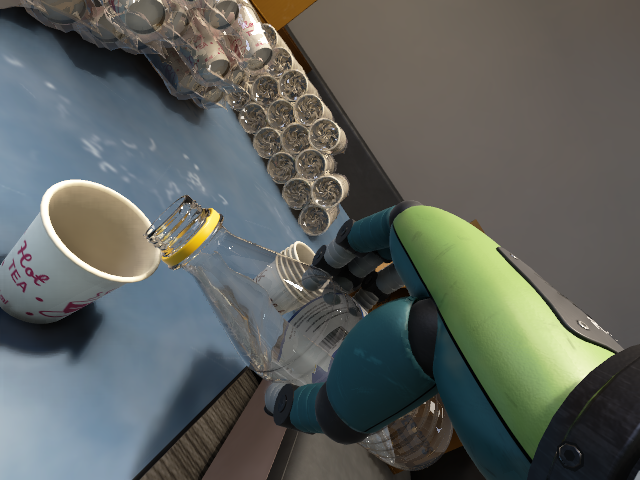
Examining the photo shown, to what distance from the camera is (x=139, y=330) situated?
19.2cm

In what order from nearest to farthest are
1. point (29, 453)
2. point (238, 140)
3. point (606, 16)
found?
1. point (29, 453)
2. point (238, 140)
3. point (606, 16)

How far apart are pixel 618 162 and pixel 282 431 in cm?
188.4

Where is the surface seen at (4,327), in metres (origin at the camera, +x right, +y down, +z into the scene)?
(-0.128, 0.035, 0.139)

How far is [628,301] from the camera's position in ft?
5.455

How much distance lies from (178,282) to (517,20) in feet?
6.843

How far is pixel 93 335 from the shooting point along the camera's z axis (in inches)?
6.63

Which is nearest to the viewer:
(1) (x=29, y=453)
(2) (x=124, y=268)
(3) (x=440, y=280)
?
(3) (x=440, y=280)

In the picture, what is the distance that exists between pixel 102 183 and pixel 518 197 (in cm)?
190.2

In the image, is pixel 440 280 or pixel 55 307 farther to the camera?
pixel 55 307

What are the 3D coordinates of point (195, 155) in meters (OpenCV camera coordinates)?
(-0.138, -0.094, 0.381)

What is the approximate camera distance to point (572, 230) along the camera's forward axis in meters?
1.692

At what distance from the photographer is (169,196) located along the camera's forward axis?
29.2 cm

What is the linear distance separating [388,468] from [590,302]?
4.515 ft

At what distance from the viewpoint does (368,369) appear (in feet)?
0.323

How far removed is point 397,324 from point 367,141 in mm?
1897

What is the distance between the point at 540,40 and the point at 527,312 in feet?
6.922

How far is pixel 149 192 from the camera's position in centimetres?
27.2

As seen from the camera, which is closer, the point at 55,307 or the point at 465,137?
the point at 55,307

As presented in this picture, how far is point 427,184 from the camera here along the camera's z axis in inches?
72.26

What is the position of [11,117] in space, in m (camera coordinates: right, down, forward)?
(-0.180, -0.071, 0.200)

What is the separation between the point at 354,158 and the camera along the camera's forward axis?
5.903ft
